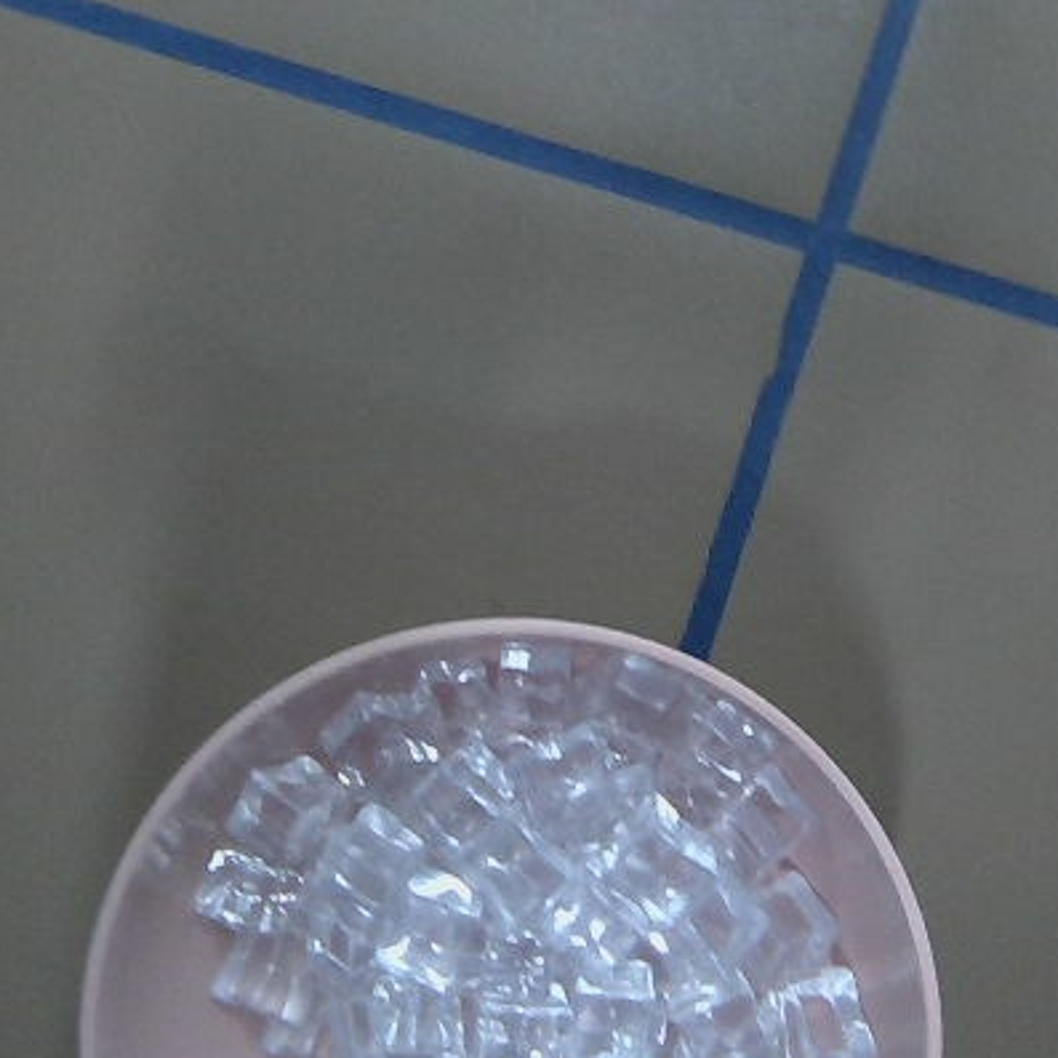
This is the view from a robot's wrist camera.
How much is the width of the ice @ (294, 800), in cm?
2.5 cm.
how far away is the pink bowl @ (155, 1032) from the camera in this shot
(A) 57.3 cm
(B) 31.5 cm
B
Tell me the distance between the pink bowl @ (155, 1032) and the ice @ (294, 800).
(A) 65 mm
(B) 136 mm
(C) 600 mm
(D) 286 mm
A
